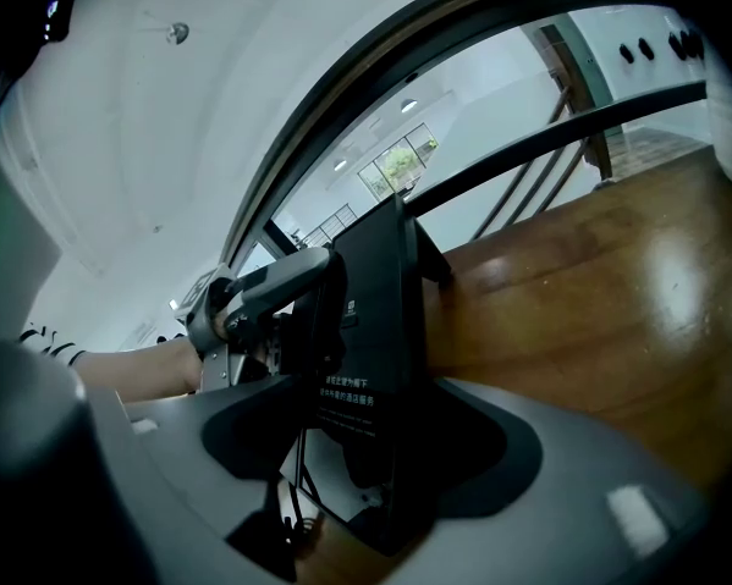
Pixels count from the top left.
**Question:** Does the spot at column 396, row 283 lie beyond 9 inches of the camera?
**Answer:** No.

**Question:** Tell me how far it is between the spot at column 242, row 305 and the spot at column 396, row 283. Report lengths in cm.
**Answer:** 12.1

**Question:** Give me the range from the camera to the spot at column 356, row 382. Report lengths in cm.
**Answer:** 10.4

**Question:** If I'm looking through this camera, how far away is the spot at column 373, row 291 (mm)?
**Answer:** 116

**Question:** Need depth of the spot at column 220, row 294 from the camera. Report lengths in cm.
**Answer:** 14.8

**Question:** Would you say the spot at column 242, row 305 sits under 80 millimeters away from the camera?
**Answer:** No.

